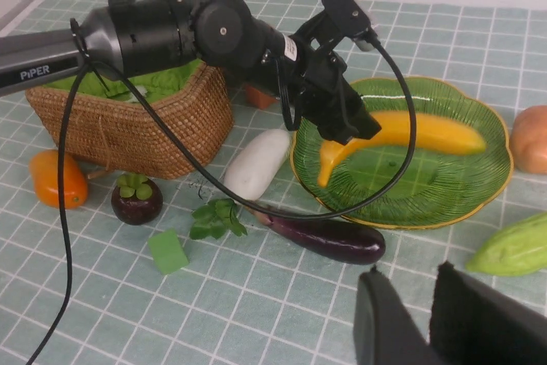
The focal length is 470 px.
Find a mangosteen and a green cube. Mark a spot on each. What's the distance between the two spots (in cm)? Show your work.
Mangosteen: at (136, 201), depth ≈ 57.8 cm
Green cube: at (170, 259), depth ≈ 54.4 cm
Offset in the image plane ≈ 8.1 cm
Depth offset = 57.8 - 54.4 = 3.4 cm
Total distance = √(offset in the image plane² + depth offset²) = √(8.1² + 3.4²) = 8.8 cm
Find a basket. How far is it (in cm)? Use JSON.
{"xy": [118, 140], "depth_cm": 61.6}
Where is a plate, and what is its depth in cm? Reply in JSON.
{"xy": [447, 186], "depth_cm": 56.1}
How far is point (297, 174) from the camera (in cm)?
57.0
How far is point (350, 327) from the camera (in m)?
0.477
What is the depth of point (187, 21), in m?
0.397
